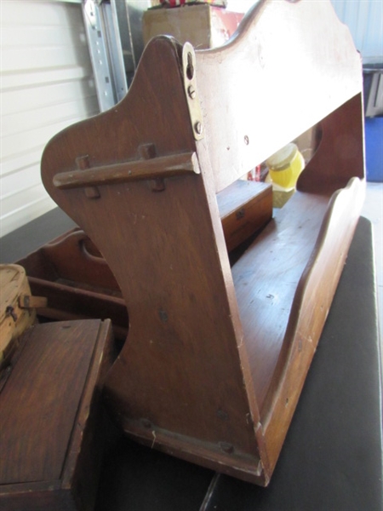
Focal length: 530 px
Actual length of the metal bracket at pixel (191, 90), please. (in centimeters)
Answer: 8.4
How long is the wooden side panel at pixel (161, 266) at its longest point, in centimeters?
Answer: 39.1
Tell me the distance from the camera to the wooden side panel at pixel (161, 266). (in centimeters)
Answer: 51.9
